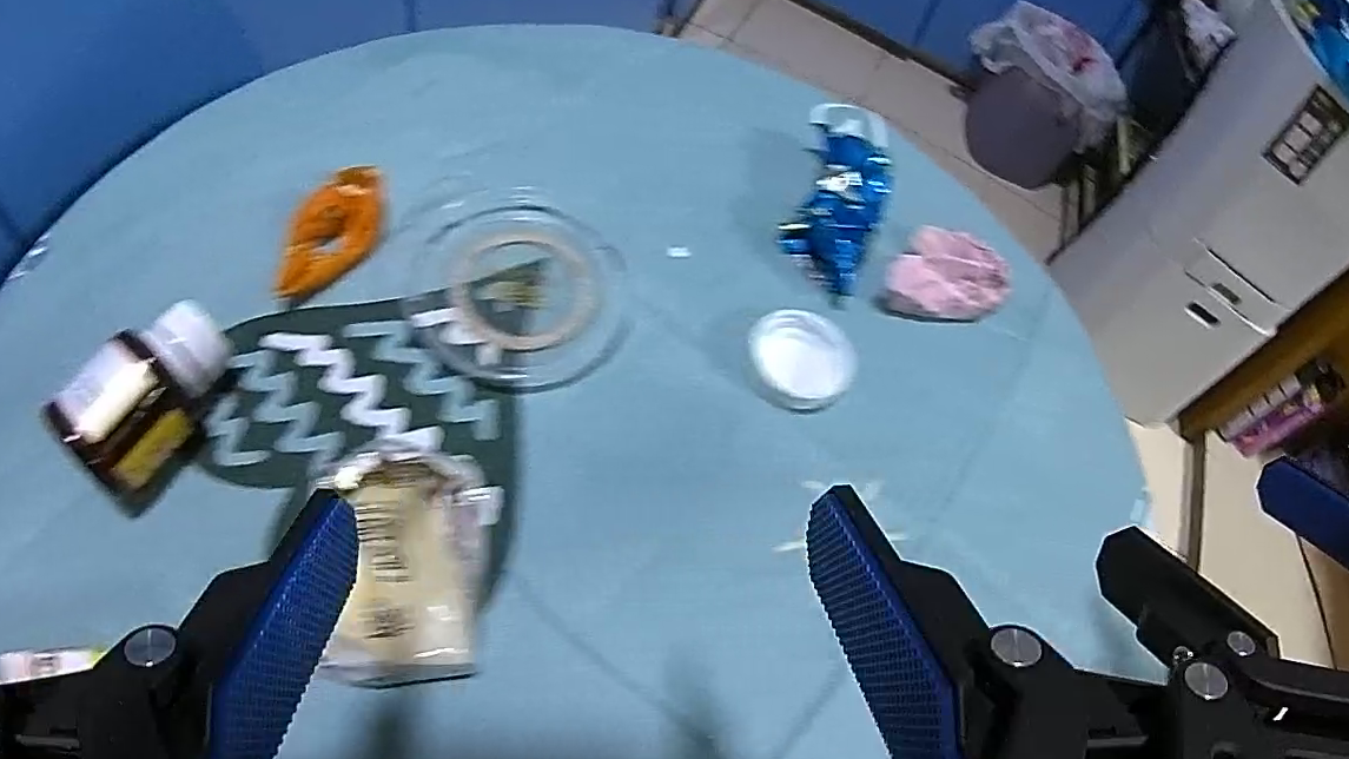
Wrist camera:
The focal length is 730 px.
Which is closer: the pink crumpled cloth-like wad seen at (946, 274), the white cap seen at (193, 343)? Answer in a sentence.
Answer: The pink crumpled cloth-like wad seen at (946, 274) and the white cap seen at (193, 343) differ in depth, and the closer of them is the white cap.
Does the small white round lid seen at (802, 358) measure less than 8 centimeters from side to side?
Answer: yes
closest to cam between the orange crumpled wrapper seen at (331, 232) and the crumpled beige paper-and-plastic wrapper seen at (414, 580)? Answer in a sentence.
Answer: Looking at the orange crumpled wrapper seen at (331, 232) and the crumpled beige paper-and-plastic wrapper seen at (414, 580), what sits nearer the lens is the crumpled beige paper-and-plastic wrapper.
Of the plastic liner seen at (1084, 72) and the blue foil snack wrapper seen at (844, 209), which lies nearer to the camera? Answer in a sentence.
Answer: Between the blue foil snack wrapper seen at (844, 209) and the plastic liner seen at (1084, 72), the nearer to the camera turns out to be the blue foil snack wrapper.
